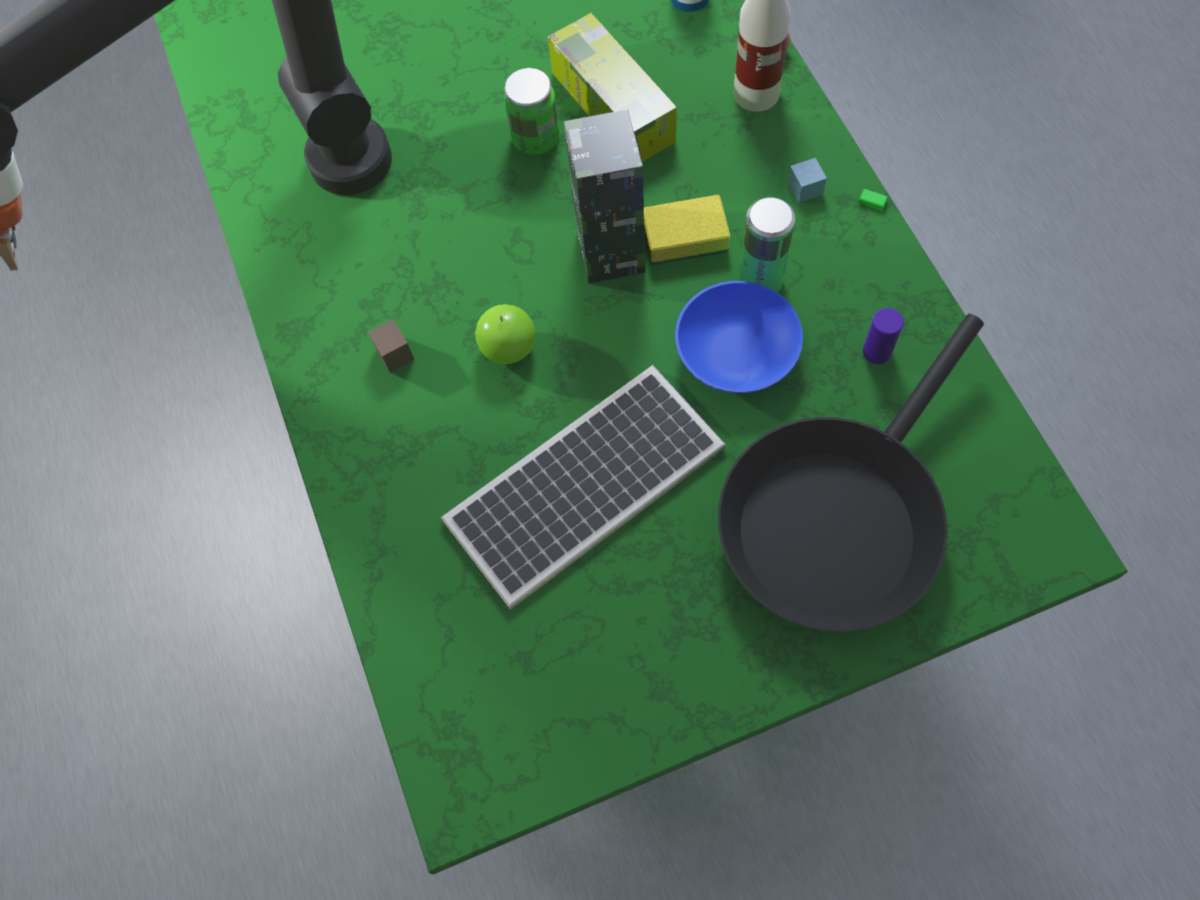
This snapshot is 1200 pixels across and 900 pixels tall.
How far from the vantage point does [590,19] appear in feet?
4.689

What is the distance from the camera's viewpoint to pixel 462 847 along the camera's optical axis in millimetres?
1097

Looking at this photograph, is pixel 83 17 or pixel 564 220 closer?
pixel 83 17

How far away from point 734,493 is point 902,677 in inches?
27.57

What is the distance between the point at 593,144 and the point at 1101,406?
1160 millimetres

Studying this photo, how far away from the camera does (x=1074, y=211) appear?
2062mm

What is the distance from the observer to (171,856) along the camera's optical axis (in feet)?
5.532

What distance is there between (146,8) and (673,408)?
26.61 inches

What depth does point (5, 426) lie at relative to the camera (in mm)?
1997

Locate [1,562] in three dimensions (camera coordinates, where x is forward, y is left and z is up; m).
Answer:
(1.892, 1.024, -0.193)

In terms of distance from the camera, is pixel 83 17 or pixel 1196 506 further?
pixel 1196 506

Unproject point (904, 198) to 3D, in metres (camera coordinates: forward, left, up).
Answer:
(2.093, -0.576, 0.476)

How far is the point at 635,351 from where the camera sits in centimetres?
130.9

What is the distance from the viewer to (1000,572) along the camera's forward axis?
1.180m

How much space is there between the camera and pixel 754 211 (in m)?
1.219

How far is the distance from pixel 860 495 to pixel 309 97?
30.56 inches

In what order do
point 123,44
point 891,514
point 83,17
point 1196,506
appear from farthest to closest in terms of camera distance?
point 123,44 → point 1196,506 → point 891,514 → point 83,17

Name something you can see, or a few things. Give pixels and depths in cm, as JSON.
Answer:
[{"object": "box", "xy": [612, 82], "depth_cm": 138.6}]
